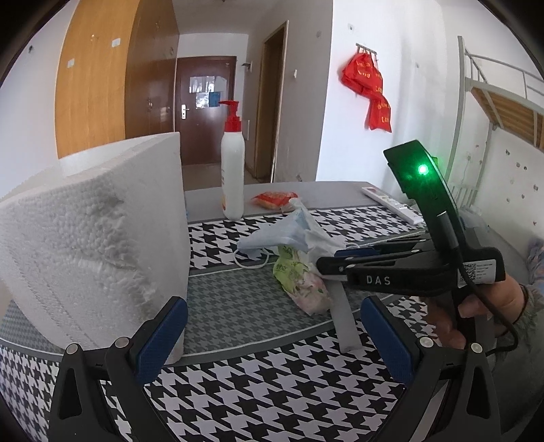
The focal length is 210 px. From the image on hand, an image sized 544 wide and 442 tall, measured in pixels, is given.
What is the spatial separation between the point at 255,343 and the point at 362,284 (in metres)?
0.108

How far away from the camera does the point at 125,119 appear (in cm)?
88.8

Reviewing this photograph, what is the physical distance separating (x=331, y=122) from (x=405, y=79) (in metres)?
0.933

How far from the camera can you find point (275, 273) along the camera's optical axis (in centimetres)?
24.0

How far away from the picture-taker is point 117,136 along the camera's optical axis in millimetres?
905

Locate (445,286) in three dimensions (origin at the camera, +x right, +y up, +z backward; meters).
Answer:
(0.105, -0.030, -0.093)

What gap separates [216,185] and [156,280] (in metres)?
2.658

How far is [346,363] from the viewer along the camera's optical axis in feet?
0.512

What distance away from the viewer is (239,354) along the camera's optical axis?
162mm

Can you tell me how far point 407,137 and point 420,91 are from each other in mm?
528

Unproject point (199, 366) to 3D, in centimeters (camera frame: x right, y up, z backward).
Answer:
(-6.4, -11.1, -14.7)

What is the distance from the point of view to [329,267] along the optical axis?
0.201 m

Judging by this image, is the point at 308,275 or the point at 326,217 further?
the point at 326,217

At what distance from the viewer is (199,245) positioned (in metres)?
0.292

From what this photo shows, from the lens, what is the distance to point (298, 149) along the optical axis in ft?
5.261

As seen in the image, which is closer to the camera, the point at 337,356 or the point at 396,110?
the point at 337,356

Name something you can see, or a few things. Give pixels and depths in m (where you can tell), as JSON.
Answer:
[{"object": "brown door", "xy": [204, 105], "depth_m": 2.942}, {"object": "wooden wardrobe", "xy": [99, 75]}]

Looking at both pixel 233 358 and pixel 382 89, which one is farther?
pixel 382 89
